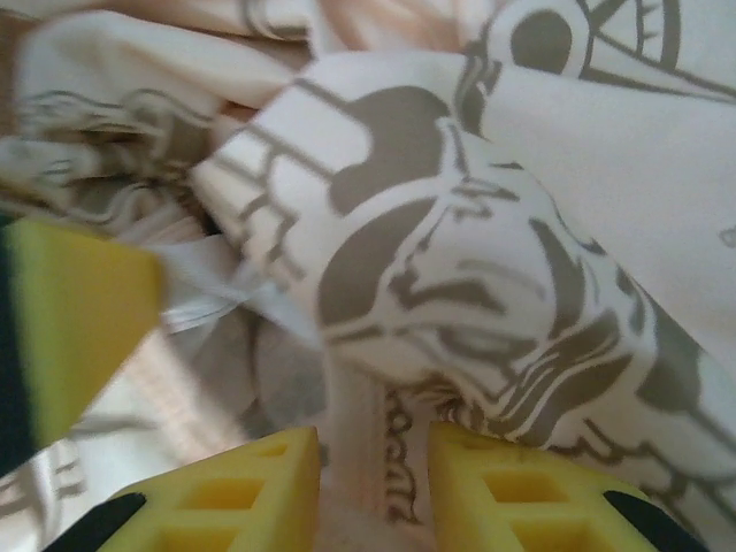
### Distance of pixel x=283, y=526 from the lens? In millimeters, please.
62

### From the camera, how far is pixel x=534, y=409? In millimeters, please.
73

### How far back from the lens is pixel x=622, y=437? In millimeters, please.
70

### If I'm looking through this camera, how far away is pixel x=246, y=482? In millimeters, please.
71

### distance from pixel x=652, y=324 to pixel x=588, y=512? In millimeters, please.
29

### What distance is pixel x=608, y=485 from the camera at? In millimeters, please.
65

